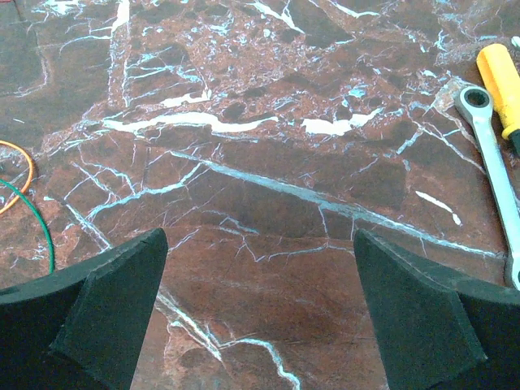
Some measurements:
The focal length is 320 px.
<question>Which vertical edge of the frame is not the closest one to the wrench near (x=474, y=101), right or left?</question>
<answer>left</answer>
<question>To get the yellow-handled screwdriver near (x=497, y=69) centred in the shot as soon as possible, should the camera turn right or left?</question>
<answer>right</answer>
<question>Cropping away the half of the image with the wrench near (x=474, y=101), which half would be kept, left or right?</question>
<answer>left</answer>
